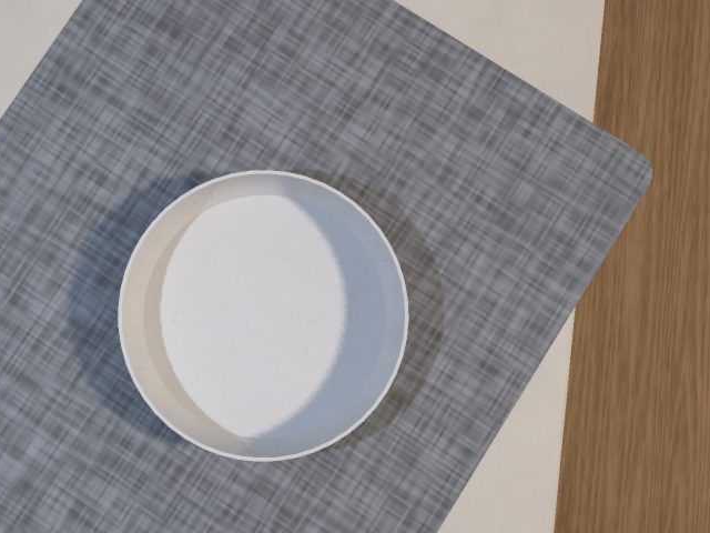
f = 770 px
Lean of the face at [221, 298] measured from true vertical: 90 degrees
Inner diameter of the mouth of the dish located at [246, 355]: 0.137m
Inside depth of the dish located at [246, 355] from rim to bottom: 0.027m
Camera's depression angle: 83 degrees
